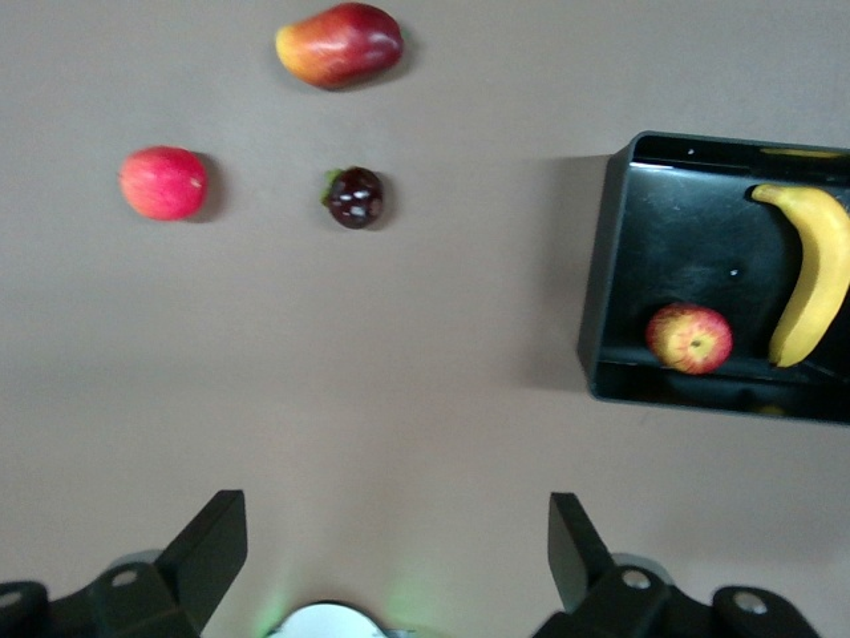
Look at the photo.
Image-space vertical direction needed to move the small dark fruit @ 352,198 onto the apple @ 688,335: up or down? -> Down.
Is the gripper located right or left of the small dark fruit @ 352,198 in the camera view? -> Right.
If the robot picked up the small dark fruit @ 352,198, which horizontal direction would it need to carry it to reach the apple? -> Right.
